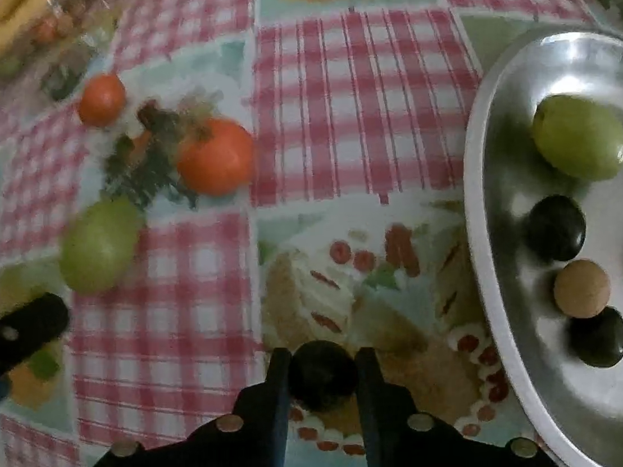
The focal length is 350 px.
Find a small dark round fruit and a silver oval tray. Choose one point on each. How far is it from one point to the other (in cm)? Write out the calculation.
Small dark round fruit: pixel (322, 380), depth ≈ 11.3 cm
Silver oval tray: pixel (495, 176), depth ≈ 12.1 cm
Offset across the image ≈ 10.1 cm
Depth offset = 12.1 - 11.3 = 0.8 cm
Distance = √(offset across the image² + depth offset²) = √(10.1² + 0.8²) = 10.1 cm
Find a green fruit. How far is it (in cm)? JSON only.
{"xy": [580, 136], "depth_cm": 10.4}
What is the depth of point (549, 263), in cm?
12.7
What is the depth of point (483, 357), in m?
0.129
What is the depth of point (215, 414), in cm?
14.4
